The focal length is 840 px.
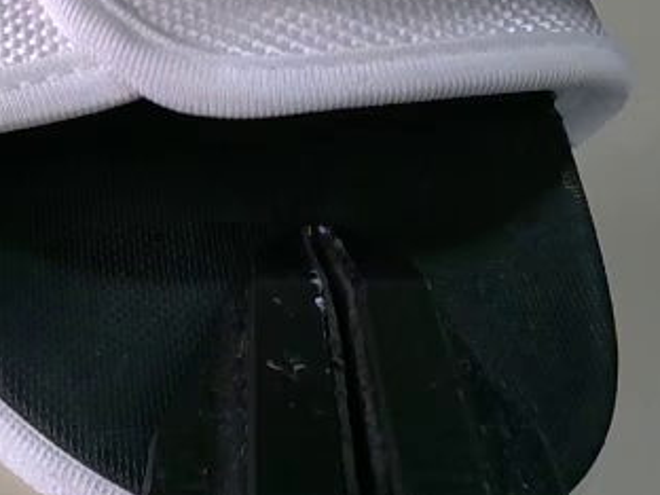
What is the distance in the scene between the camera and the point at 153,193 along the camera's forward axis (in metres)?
0.100

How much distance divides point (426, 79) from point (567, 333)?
0.041 metres

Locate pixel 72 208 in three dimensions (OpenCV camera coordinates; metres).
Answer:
(-0.031, -0.005, 0.097)

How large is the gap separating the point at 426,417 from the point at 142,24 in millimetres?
49

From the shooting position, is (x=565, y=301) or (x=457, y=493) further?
(x=565, y=301)

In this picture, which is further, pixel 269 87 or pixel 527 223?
pixel 527 223

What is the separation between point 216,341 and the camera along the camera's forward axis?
0.256ft

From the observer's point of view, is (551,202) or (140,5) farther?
(551,202)

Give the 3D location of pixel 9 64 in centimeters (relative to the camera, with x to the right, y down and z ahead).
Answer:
(-3.5, -2.0, 8.5)

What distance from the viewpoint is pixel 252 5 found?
85 millimetres

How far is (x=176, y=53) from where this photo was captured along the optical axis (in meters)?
0.083

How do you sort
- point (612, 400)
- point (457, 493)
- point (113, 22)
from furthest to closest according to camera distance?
point (612, 400), point (113, 22), point (457, 493)

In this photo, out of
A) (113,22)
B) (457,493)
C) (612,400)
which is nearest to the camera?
(457,493)

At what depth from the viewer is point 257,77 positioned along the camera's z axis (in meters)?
0.084

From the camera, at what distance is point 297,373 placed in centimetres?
6.8

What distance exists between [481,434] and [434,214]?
4.7cm

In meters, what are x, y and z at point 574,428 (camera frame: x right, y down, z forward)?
(0.030, 0.022, 0.108)

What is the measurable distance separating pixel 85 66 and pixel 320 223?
3.5 cm

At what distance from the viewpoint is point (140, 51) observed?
8.3 centimetres

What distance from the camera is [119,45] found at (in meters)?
0.083

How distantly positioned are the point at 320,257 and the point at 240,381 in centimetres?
2.4

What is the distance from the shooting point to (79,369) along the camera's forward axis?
0.304 ft
